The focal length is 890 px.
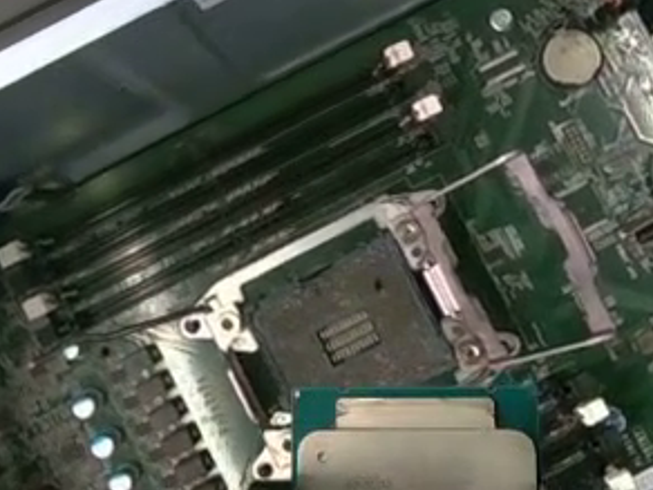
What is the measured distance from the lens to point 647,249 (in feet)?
1.005

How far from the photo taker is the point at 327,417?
16.4 centimetres

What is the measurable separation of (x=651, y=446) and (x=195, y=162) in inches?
7.36

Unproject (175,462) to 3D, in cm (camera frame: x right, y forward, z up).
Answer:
(-5.2, 31.7, -7.5)

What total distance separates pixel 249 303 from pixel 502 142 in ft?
0.343

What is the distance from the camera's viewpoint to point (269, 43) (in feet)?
0.886

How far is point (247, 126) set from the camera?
12.35 inches

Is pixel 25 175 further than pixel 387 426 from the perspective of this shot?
Yes

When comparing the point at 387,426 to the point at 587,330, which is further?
the point at 587,330

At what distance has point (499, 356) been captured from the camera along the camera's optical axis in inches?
11.75

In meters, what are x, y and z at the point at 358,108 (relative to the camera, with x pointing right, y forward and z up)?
(0.011, 0.309, 0.048)

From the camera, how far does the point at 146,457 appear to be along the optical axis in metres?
0.318

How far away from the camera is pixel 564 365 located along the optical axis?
30.8cm

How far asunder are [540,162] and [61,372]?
184 mm

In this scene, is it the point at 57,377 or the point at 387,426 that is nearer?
the point at 387,426

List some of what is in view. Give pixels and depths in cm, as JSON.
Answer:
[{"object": "cpu cover", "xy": [562, 236], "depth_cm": 30.7}]

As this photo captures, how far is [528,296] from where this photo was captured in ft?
1.014
